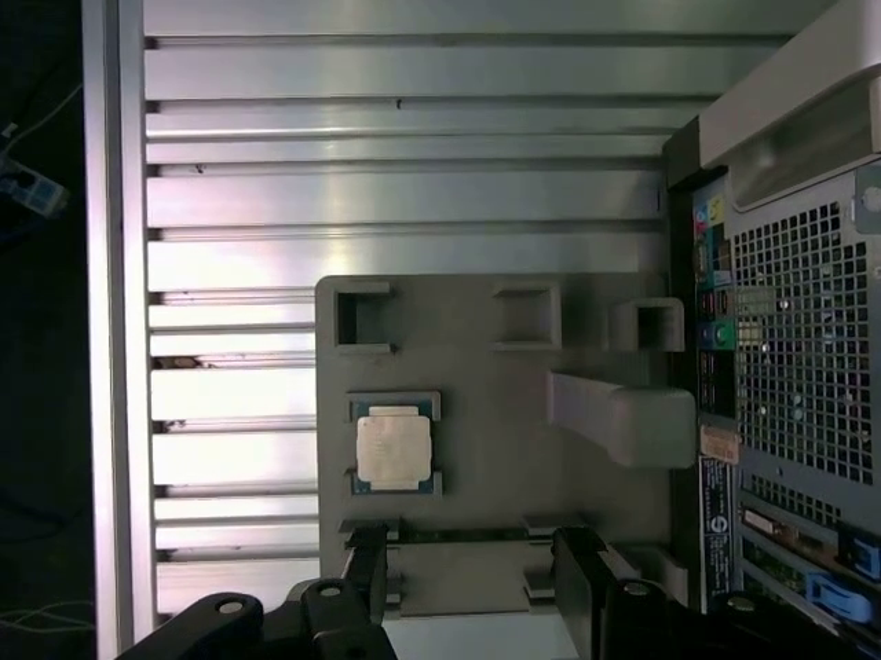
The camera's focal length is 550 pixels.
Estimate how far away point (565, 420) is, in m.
0.308
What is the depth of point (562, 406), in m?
0.310
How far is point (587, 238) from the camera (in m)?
0.340
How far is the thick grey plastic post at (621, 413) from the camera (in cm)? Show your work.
Actual span ≈ 2.8 cm
Edges: (615, 461), (625, 387)
Span in the image = √((625 − 615)² + (461 − 387)²) = 75 px
Depth = focal length × actual span ÷ span in the image = 550 × 2.8 ÷ 75 = 20.5 cm
